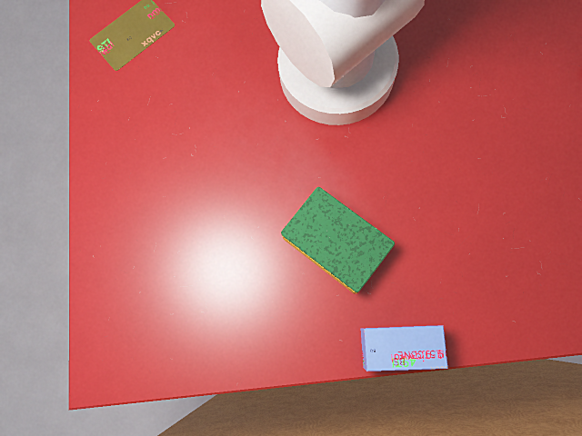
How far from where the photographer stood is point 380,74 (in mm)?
464

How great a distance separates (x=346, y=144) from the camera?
487mm

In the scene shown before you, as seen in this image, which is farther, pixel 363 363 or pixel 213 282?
pixel 213 282

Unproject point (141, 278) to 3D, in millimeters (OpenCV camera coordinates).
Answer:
(-150, 61, 467)

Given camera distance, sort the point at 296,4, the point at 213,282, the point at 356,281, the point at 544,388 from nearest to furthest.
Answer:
the point at 296,4
the point at 356,281
the point at 213,282
the point at 544,388

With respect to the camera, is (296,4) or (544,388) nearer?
(296,4)

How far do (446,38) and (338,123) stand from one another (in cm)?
15.7

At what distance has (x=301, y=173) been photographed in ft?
1.58

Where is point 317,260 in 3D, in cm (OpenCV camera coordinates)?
(2.5, 3.9, 43.2)

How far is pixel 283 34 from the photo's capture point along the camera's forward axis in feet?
1.33

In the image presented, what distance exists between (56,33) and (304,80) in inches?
51.48

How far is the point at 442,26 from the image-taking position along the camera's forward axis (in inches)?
20.13

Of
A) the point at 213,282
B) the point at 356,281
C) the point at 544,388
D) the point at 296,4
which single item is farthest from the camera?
the point at 544,388

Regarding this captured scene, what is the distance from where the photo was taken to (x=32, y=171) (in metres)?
1.35

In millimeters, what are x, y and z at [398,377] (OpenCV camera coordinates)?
(241, 357, 1041)

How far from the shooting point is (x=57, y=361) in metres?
1.22

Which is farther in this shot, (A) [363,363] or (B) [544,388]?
(B) [544,388]

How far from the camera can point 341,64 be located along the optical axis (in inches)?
14.75

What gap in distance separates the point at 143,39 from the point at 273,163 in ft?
0.70

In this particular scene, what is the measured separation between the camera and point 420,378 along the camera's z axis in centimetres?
98.7

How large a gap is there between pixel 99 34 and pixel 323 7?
310 mm

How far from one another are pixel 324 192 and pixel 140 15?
305 mm

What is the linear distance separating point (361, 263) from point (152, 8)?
1.239 ft
